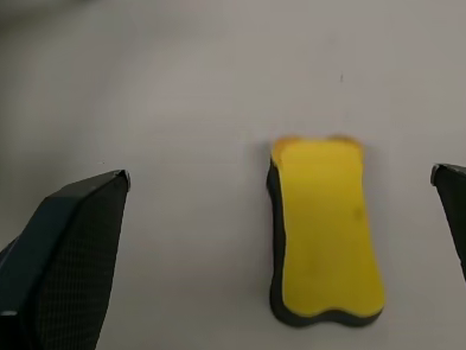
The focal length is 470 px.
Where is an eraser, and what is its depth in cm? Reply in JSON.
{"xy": [323, 229], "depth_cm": 17.9}
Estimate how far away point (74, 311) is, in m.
0.07
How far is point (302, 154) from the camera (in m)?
0.19
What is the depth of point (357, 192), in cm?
18.5
